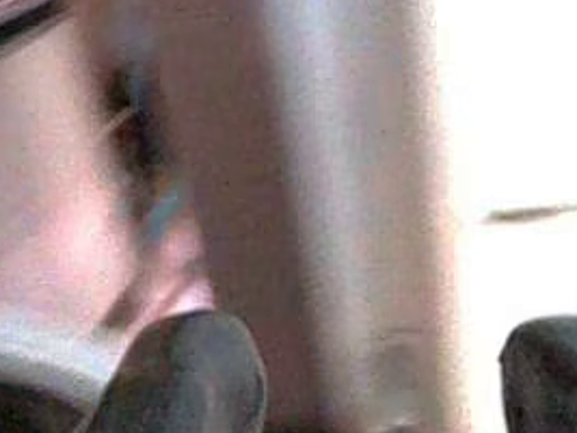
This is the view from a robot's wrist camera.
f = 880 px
1. Which is closer: point (29, 340), point (403, 366)?
Point (29, 340).
2. At what distance from the camera does point (439, 20) appear?
25.8cm.
3. What is the Euclidean distance between point (383, 48) and point (394, 312)?
9.0cm.
4. If I drew a straight line from point (439, 20) to point (403, 366), how long would it be?
11.8cm.
5. What's the camera depth reading for point (500, 224)?
28.6cm.
6. I want to know how far point (288, 53) is from the camera.
27.3cm.
7. How far is point (383, 48) from where the picture was taken?
26.1cm.
